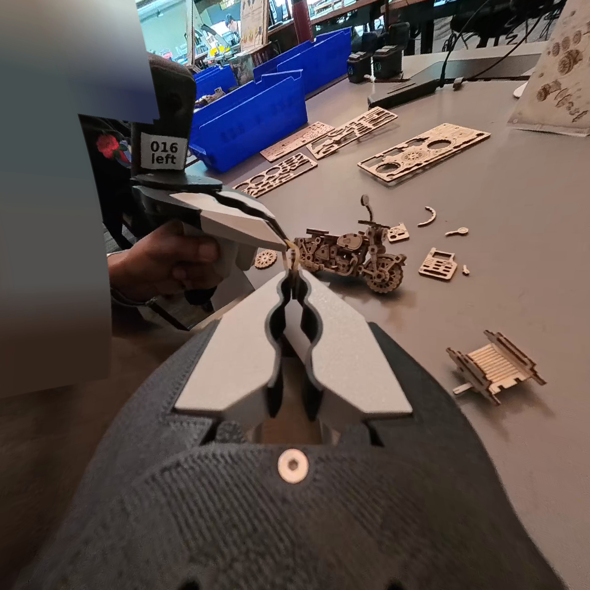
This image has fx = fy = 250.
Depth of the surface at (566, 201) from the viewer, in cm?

24.7cm

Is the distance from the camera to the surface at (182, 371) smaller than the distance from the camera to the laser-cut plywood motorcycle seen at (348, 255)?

yes

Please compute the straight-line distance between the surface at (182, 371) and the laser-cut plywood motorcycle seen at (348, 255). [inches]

8.4in

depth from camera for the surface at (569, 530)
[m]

0.124m

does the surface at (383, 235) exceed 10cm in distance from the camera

yes

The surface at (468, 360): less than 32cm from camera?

yes

